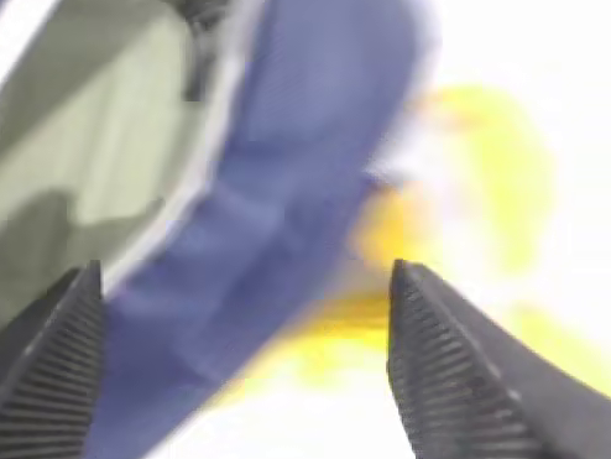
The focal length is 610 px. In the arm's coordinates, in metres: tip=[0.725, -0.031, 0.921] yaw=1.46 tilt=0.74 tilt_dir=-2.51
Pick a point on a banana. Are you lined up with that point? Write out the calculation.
Banana: at (492, 188)
Going straight down, the gripper lands at: (404, 272)
Offset right in the image ~ 0.031 m
Offset up in the image ~ 0.030 m
Image right, in the arm's axes = (cos(yaw), sin(yaw)) = (cos(1.46), sin(1.46)) = (0.111, 0.994)
Image up, in the arm's axes = (-sin(yaw), cos(yaw)) = (-0.994, 0.111)
Move = offset right * image right + offset up * image up = 0.031 * (0.111, 0.994) + 0.030 * (-0.994, 0.111) = (-0.026, 0.034) m
Goal = tip + move = (0.725, -0.031) + (-0.026, 0.034) = (0.699, 0.003) m
Distance to move = sqrt((-0.026)**2 + 0.034**2) = 0.043 m
Lined up (within 0.02 m)? 0.043 >= 0.02, so no
